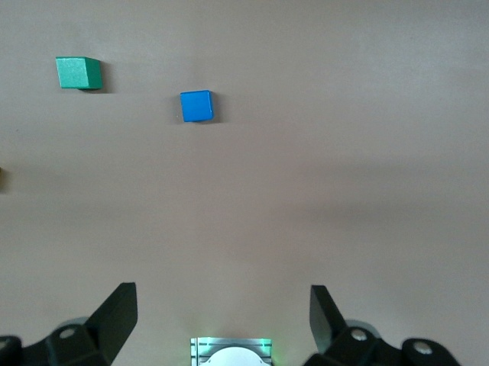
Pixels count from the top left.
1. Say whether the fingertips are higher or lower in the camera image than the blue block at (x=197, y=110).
Lower
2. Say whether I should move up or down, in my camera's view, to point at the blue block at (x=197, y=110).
Up
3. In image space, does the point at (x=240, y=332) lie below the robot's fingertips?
Yes
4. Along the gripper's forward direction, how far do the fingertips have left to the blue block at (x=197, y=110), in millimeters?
361 mm
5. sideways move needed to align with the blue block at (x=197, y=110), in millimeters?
Left by 69 mm
